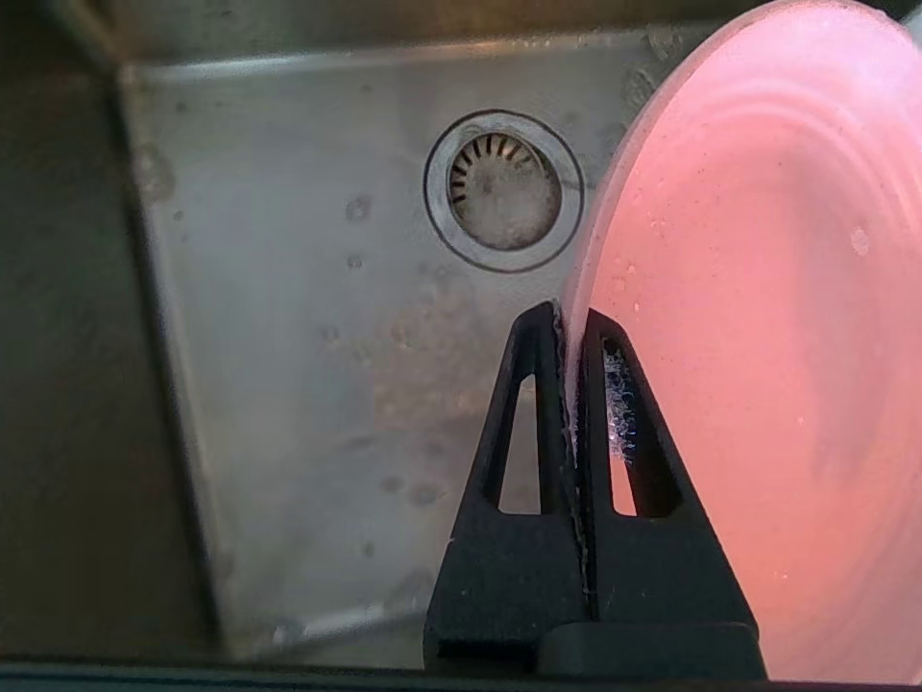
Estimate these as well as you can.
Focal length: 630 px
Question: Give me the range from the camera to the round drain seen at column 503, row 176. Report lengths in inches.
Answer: 16.9 in from the camera.

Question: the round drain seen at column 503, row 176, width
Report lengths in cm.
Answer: It measures about 11.0 cm.

